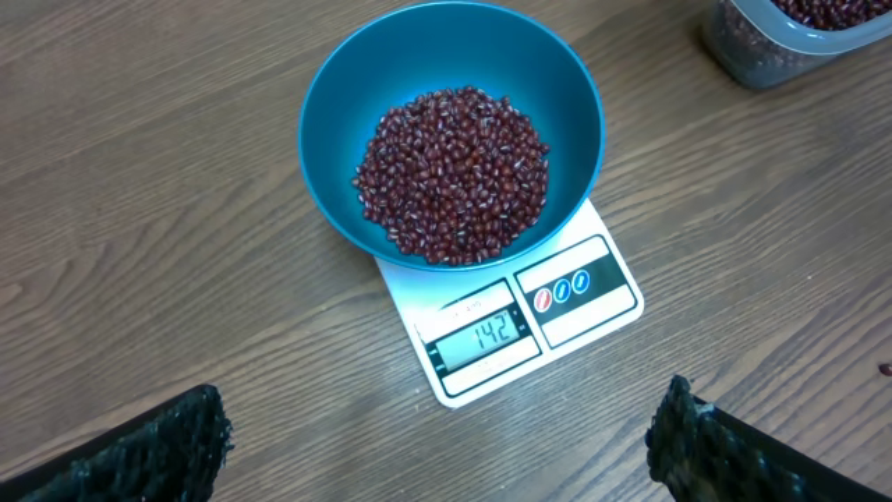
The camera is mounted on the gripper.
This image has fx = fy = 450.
Which way, up or down in the wrist camera picture, should the jaws move so they point straight at the round deep blue bowl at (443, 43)?
up
Looking at the image, how far left or right of the fingertips is the white scale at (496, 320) (centimeters)?
3.3 cm to the right
What's the distance to the round deep blue bowl from the camera position (centimeters)?
29.2 cm
Would moving the gripper 10 cm in its pointing direction leave it still before the white scale?
yes
